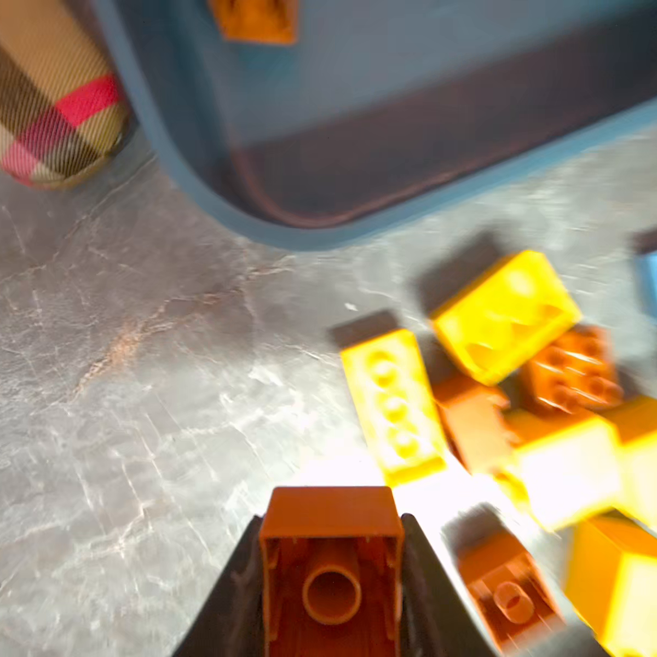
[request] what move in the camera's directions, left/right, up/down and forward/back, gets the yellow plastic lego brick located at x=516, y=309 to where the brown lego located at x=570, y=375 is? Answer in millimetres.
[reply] right: 25, then down: 26, then forward: 3
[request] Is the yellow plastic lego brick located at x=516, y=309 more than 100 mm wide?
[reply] no
